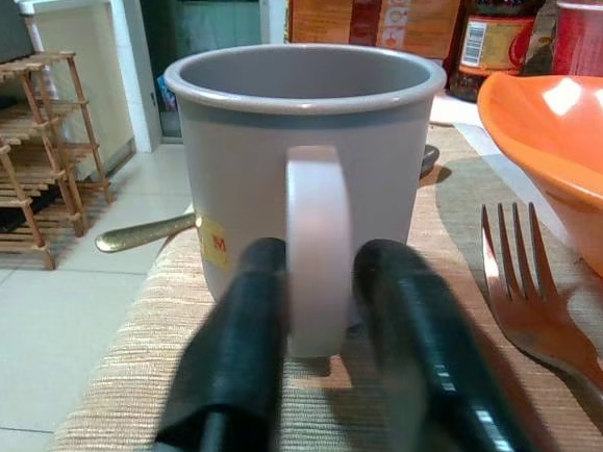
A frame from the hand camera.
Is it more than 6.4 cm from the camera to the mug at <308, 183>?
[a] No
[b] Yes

[b]

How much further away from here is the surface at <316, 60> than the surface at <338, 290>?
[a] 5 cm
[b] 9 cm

[b]

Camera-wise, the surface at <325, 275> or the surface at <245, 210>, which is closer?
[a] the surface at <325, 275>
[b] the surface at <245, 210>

[a]

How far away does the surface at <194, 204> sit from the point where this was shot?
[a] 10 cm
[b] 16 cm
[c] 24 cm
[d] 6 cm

[b]

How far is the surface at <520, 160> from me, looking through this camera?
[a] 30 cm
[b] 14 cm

[b]

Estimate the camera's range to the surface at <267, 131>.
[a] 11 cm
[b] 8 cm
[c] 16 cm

[a]

